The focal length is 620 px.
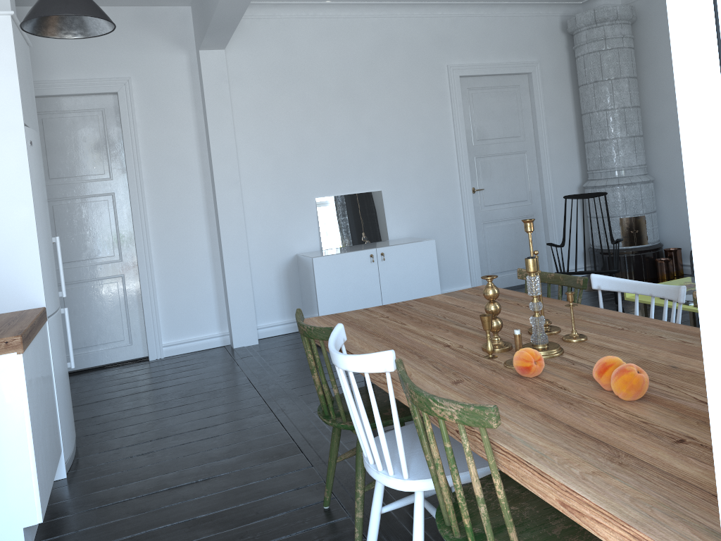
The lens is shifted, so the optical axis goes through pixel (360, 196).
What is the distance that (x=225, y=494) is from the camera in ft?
9.11

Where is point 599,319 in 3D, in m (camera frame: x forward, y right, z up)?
(2.30, 0.89, -0.46)

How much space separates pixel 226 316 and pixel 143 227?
1.09 metres

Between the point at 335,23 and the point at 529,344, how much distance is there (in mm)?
4713

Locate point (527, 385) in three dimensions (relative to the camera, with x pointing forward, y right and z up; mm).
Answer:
(1691, 456, -516)

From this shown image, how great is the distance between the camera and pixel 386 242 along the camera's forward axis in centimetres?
951

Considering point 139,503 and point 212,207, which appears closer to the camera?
point 139,503

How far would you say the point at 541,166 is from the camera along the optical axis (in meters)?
6.92

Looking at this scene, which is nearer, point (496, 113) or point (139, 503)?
point (139, 503)

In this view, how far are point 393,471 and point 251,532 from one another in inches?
37.0

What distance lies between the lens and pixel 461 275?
6.55m

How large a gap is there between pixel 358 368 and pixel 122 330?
4.22 meters

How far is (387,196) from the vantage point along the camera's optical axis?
20.6 feet

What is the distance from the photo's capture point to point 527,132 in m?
6.94

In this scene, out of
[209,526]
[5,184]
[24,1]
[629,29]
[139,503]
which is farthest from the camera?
[629,29]

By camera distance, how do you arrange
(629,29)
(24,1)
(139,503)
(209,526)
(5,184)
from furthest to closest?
(629,29), (24,1), (5,184), (139,503), (209,526)

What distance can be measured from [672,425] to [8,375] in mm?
2288

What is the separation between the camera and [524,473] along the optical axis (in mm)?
1262

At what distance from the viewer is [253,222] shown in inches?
228

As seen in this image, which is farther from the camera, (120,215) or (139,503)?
(120,215)

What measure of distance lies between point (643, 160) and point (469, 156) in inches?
73.9

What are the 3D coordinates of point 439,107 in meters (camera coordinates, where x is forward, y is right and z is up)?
(6.50, 0.83, 0.93)

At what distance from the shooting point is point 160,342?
544 cm
